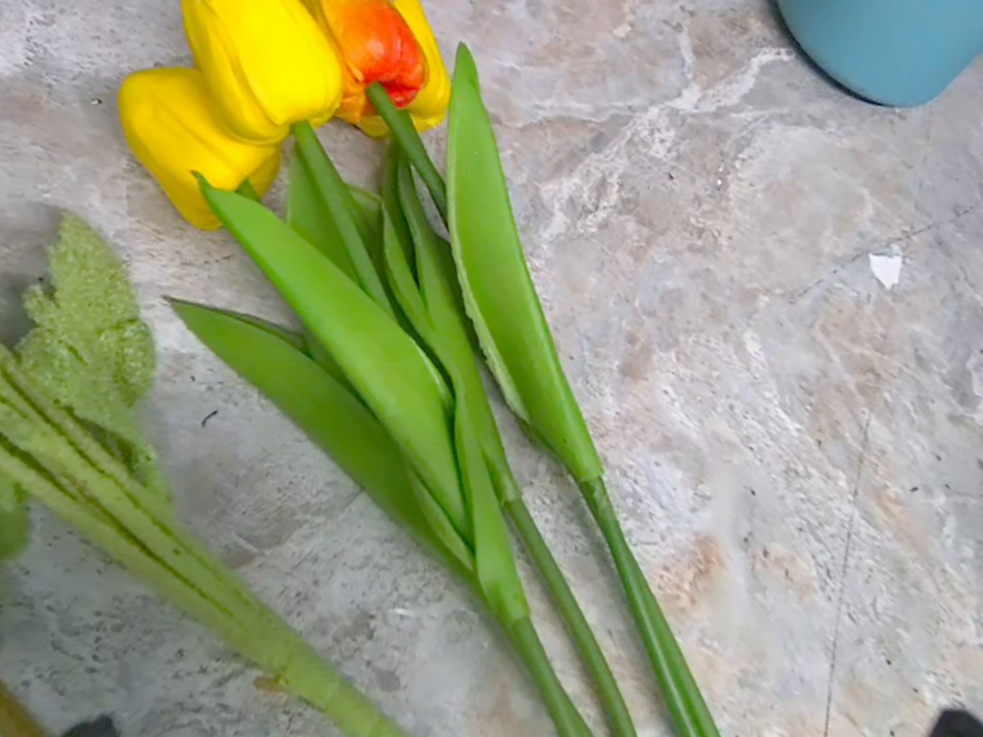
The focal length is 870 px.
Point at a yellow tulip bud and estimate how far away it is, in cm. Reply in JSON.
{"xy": [266, 57], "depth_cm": 21.9}
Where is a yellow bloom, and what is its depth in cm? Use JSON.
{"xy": [179, 139], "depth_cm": 23.4}
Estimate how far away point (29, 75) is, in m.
0.261
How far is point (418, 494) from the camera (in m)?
0.220
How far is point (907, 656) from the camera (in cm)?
27.5
